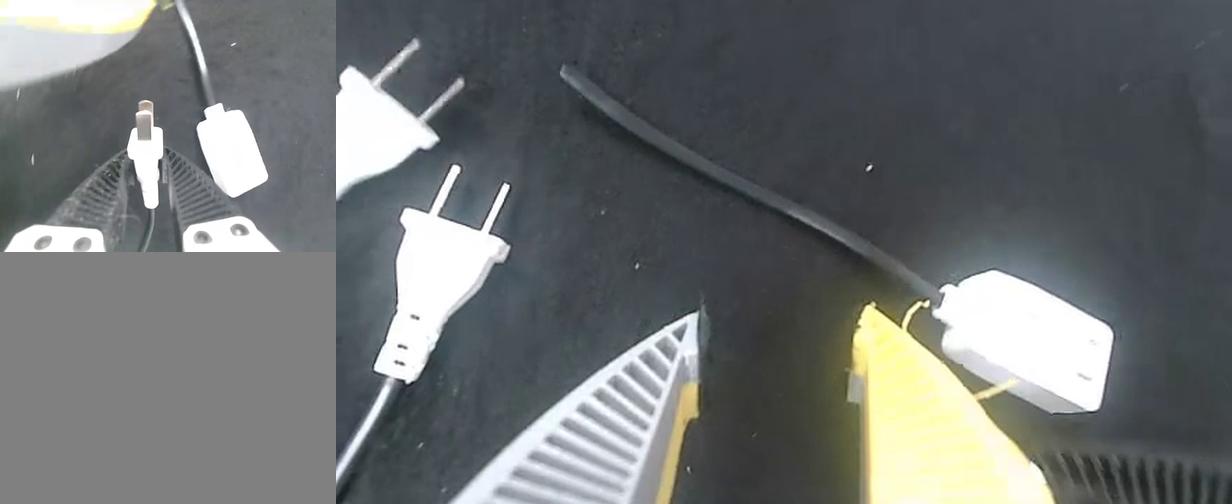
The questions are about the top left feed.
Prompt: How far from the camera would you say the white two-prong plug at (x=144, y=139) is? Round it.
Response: About 4in

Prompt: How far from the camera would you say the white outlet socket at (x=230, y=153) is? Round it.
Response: About 6in

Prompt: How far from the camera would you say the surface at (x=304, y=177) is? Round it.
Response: About 7in

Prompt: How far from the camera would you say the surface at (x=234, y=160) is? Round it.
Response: About 6in

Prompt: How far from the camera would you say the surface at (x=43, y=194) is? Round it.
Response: About 6in

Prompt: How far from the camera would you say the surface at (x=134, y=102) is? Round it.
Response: About 6in

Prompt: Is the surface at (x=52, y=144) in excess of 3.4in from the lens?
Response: Yes

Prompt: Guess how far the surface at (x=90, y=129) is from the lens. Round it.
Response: About 6in

